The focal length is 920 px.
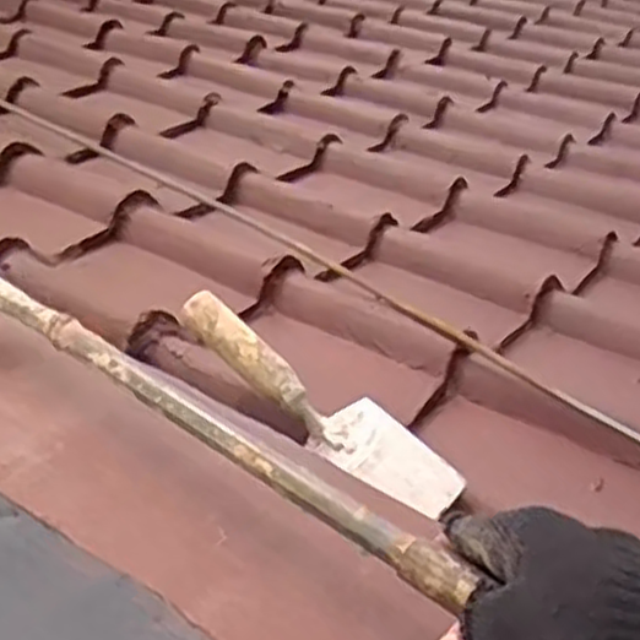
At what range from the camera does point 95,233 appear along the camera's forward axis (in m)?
1.101

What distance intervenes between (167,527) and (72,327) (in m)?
0.167

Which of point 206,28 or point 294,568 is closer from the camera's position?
point 294,568

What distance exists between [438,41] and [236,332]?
4.752ft

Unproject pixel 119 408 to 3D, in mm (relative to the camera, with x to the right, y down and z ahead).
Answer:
(-142, 63, 659)

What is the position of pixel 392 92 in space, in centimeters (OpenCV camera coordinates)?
(13.9, -42.9, 175.2)

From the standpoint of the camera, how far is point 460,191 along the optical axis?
1.288 meters

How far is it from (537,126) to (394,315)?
821 mm

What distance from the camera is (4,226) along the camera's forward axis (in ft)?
3.580

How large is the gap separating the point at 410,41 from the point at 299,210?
39.45 inches

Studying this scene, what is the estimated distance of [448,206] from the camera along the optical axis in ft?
4.224

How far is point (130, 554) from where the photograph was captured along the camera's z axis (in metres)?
0.542

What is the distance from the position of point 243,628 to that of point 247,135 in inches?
41.36

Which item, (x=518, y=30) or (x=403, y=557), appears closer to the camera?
(x=403, y=557)

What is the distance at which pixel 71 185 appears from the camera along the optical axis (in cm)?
119.3

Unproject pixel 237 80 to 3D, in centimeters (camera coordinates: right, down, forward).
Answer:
(-14.5, -42.4, 165.7)

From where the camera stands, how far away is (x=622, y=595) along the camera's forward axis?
38.4cm

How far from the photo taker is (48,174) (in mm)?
1217

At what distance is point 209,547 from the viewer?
55.7 cm

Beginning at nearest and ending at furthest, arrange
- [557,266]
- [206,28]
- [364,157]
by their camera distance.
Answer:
1. [557,266]
2. [364,157]
3. [206,28]

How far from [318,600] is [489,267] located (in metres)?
0.620

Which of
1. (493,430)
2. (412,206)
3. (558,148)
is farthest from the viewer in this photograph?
(558,148)

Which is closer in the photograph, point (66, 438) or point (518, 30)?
point (66, 438)
